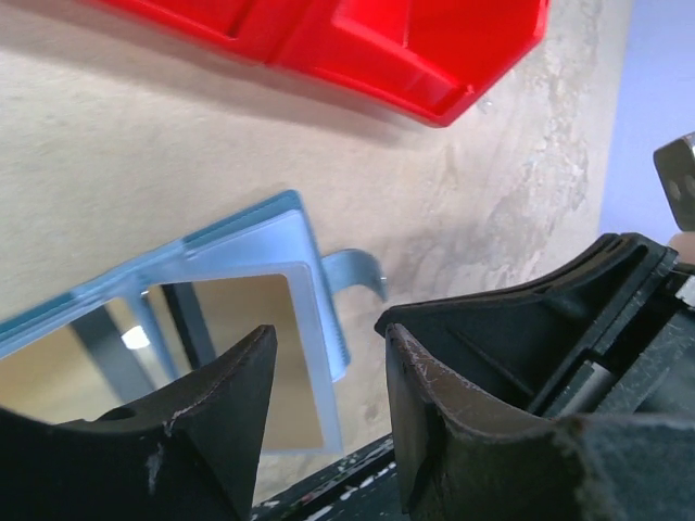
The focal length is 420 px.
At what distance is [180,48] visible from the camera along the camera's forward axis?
0.16 meters

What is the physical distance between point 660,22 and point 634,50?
0.122 feet

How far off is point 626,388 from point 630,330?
24 mm

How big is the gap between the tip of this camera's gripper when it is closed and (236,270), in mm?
55

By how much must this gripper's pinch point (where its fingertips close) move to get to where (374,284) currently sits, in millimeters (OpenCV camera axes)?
(21, -12, 113)

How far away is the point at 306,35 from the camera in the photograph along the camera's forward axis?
0.14 metres

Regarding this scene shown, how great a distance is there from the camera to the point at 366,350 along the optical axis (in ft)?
0.87

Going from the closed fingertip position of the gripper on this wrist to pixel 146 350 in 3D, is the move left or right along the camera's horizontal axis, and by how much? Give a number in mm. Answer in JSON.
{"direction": "left", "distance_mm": 73}

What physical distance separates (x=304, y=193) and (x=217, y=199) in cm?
4.7

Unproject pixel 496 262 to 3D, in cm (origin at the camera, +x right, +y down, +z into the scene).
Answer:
(12.8, -0.2, 37.4)

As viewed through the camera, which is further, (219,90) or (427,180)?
(427,180)

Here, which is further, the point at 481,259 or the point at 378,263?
the point at 481,259

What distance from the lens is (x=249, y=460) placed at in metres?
0.11

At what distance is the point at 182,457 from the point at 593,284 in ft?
0.55

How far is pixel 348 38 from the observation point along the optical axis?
0.508 feet

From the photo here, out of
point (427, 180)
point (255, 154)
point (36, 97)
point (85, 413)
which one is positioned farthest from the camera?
point (427, 180)

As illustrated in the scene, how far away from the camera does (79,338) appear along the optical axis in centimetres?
14.8

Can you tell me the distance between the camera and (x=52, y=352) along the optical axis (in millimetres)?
144

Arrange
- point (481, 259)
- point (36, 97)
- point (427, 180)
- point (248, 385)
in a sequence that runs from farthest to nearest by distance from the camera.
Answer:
point (481, 259), point (427, 180), point (36, 97), point (248, 385)

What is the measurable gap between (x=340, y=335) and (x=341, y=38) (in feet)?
0.49

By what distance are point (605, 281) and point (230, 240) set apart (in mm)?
155

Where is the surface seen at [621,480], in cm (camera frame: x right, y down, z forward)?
(1.9, 1.5, 3.0)

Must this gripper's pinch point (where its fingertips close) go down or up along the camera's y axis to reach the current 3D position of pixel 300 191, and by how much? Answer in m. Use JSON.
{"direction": "up", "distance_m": 0.061}

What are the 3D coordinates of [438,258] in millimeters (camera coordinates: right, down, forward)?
(62, -4, 306)

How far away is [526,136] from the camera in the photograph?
14.72 inches

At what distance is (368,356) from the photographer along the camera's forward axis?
0.27m

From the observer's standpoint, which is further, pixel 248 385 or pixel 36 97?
pixel 36 97
